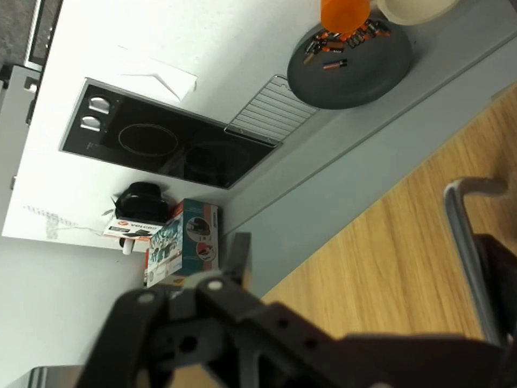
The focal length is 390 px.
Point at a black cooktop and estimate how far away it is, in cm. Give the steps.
Position in the image: (133, 132)
Opposite edges: (74, 114), (247, 172)
Apparent size = √((247 − 74)² + (172 − 114)²) = 182 px
Real size ≈ 49.6 cm
Depth = focal length × real size / apparent size = 390 × 49.6 / 182 = 106.3 cm
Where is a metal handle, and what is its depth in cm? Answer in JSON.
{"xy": [461, 230], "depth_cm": 15.0}
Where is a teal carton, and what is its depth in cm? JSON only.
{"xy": [183, 244], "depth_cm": 126.4}
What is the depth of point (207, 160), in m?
1.15
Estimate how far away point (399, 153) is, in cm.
83.6
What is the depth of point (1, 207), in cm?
162.9
